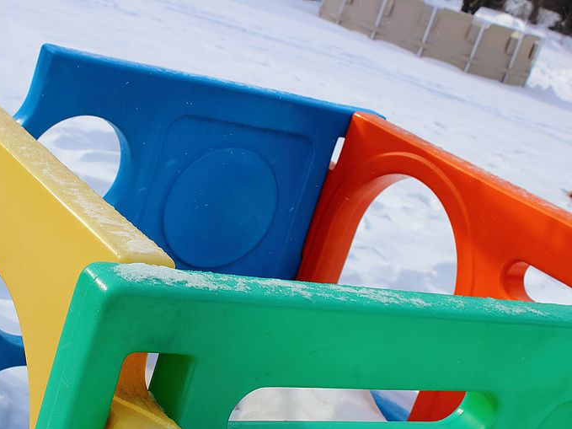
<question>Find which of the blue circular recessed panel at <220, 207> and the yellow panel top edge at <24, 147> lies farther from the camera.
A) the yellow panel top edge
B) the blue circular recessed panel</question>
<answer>B)</answer>
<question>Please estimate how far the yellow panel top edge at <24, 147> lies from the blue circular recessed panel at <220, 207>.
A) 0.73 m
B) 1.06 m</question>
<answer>B)</answer>
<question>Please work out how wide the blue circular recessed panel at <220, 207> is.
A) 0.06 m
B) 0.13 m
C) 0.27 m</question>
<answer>C)</answer>
